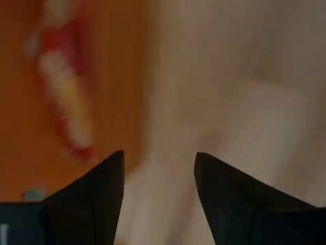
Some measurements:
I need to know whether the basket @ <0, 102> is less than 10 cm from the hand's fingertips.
No
